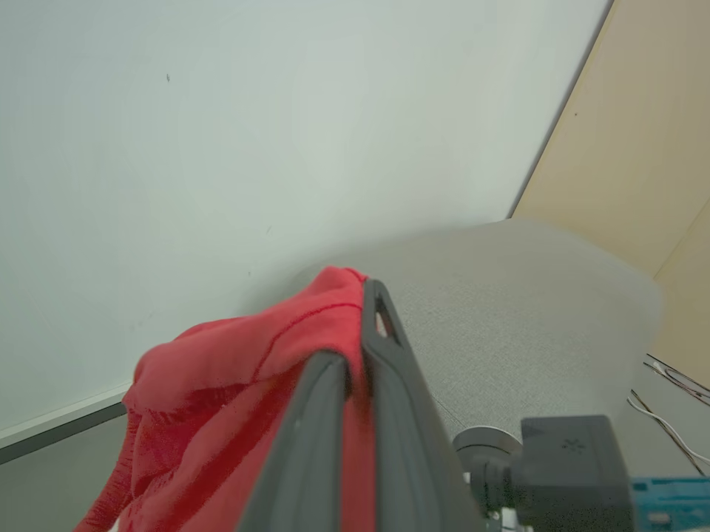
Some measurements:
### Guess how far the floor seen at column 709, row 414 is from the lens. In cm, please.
102.1

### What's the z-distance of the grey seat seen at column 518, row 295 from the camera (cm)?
70.0

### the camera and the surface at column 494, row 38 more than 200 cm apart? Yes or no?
No

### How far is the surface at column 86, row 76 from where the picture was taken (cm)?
40.8

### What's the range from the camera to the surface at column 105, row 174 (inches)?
18.4

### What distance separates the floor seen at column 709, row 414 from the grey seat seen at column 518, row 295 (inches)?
36.4

